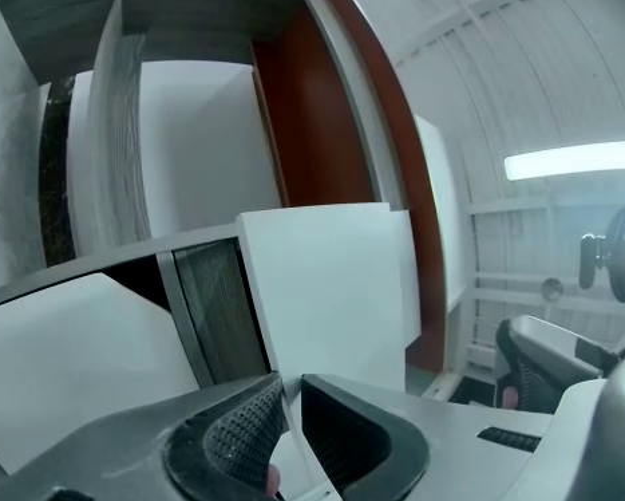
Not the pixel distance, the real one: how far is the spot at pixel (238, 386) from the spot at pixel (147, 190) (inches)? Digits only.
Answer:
20.3
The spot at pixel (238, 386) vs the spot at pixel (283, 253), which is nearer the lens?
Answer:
spot at pixel (238, 386)
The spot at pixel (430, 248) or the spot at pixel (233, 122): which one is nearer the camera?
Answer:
spot at pixel (430, 248)
